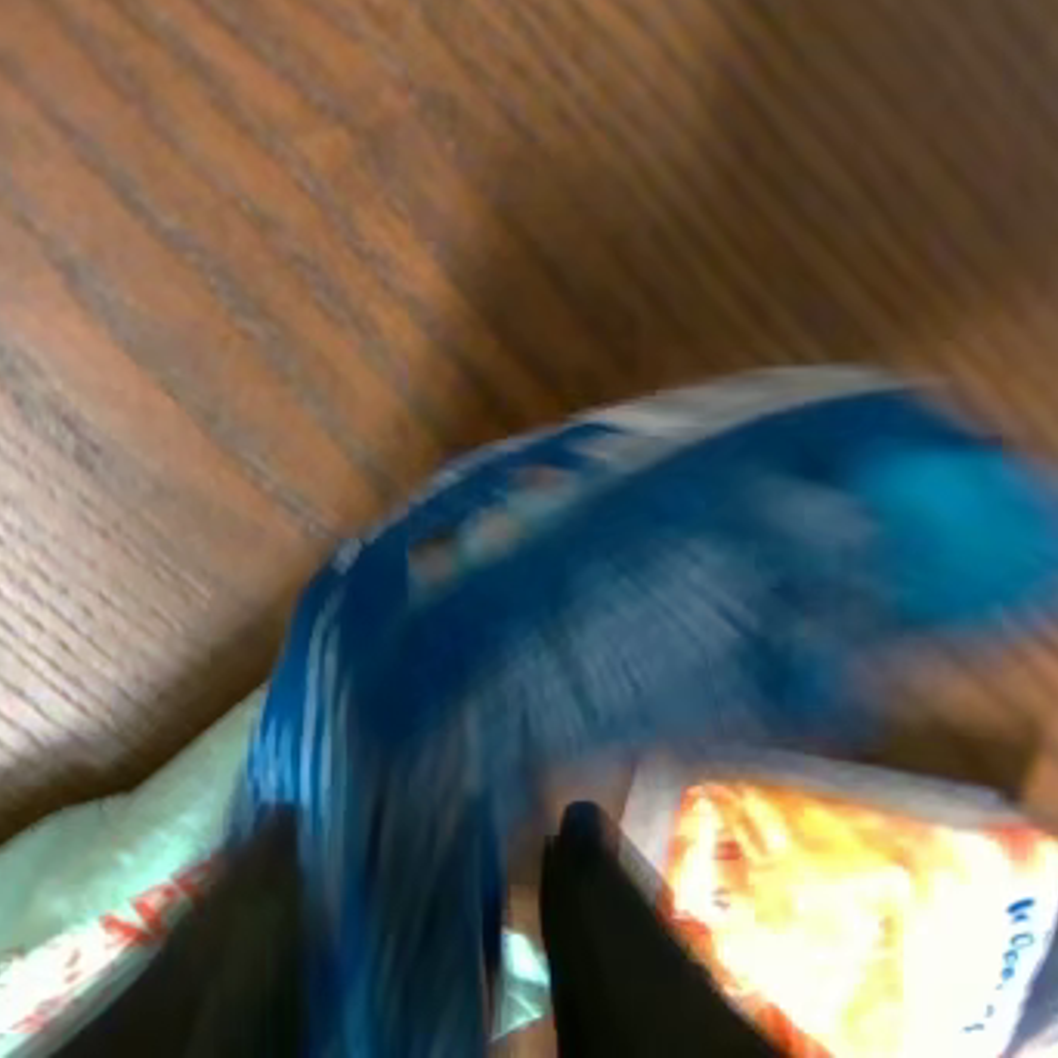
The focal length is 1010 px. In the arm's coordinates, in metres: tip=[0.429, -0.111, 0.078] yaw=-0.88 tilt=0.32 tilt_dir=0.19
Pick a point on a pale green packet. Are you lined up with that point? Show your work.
Pale green packet: pixel (20, 929)
Where the gripper would land: (335, 607)
Offset right in the picture ≈ -0.048 m
Offset up in the picture ≈ -0.037 m
Picture right, in the arm's axes = (cos(yaw), sin(yaw)) = (cos(-0.88), sin(-0.88)) = (0.637, -0.771)
Picture up, in the arm's axes = (-sin(yaw), cos(yaw)) = (0.771, 0.637)
Move = offset right × picture right + offset up × picture up = -0.048 × (0.637, -0.771) + (-0.037) × (0.771, 0.637) = (-0.059, 0.013) m
Goal = tip + move = (0.429, -0.111) + (-0.059, 0.013) = (0.370, -0.098) m
Length of the move = √((-0.059)² + 0.013²) = 0.060 m
Lined up (within 0.02 m)? 0.060 ≥ 0.02, so no
